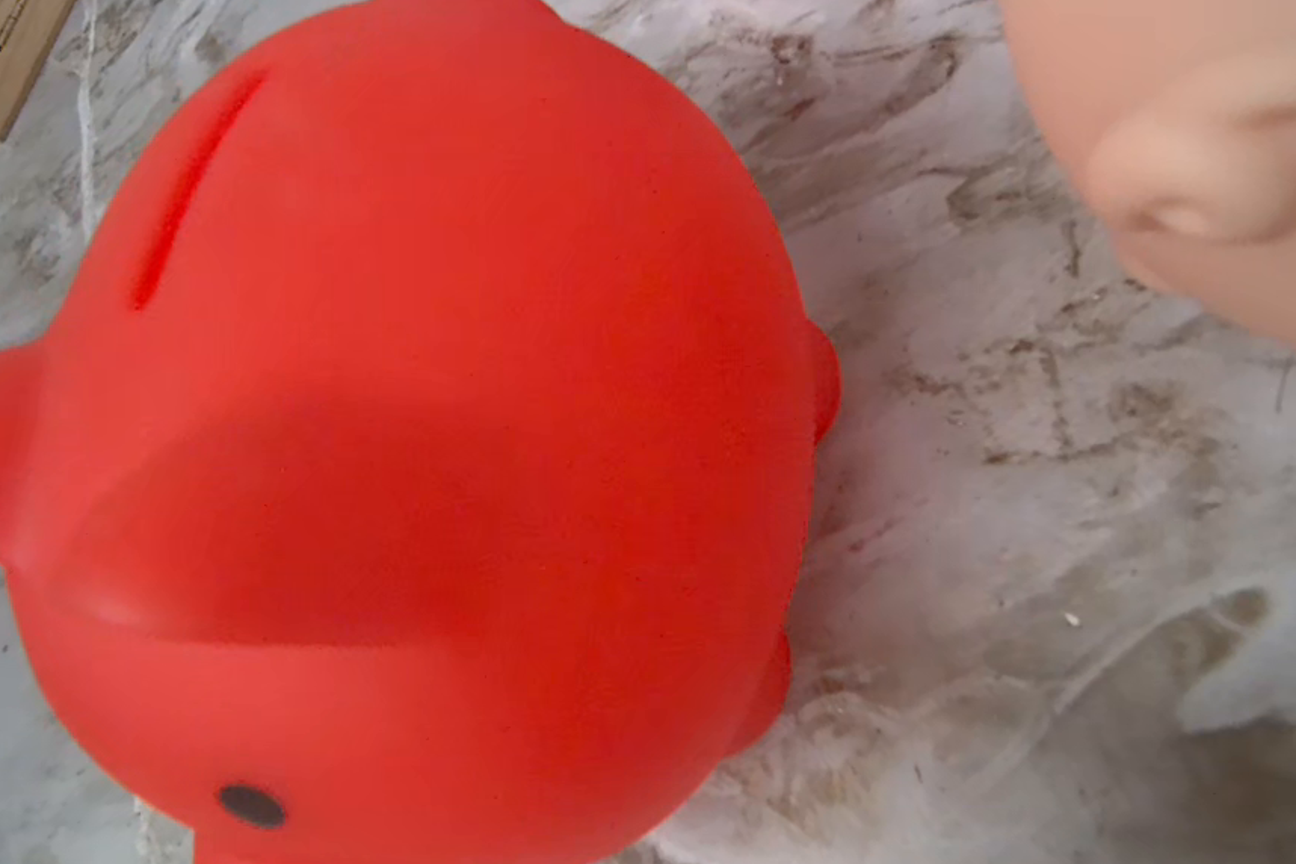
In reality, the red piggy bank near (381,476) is 100 millimetres wide.
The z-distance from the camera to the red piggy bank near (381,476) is 101 millimetres.
